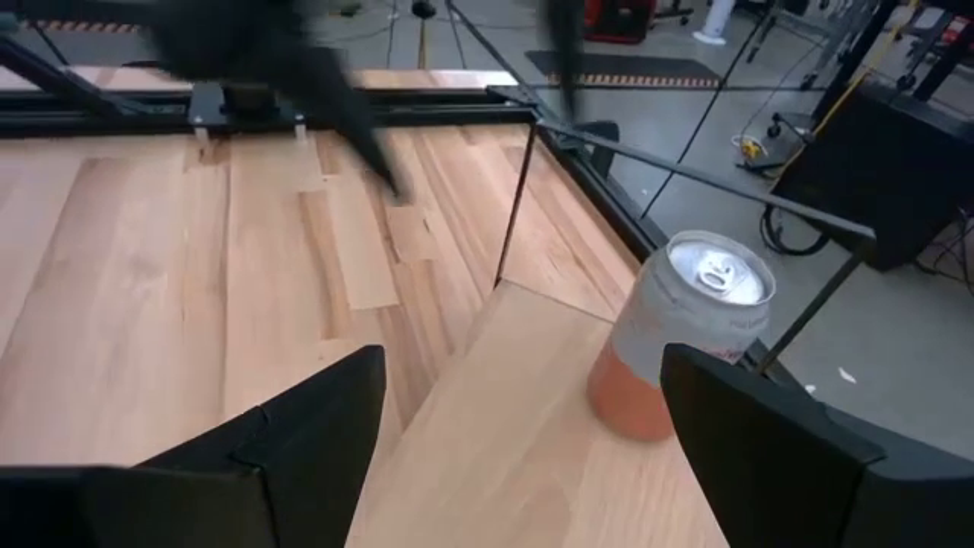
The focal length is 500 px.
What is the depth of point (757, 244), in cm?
206.4
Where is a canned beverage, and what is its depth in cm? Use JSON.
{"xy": [697, 305], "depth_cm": 24.3}
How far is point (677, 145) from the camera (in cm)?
268.5
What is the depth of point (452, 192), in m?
0.56
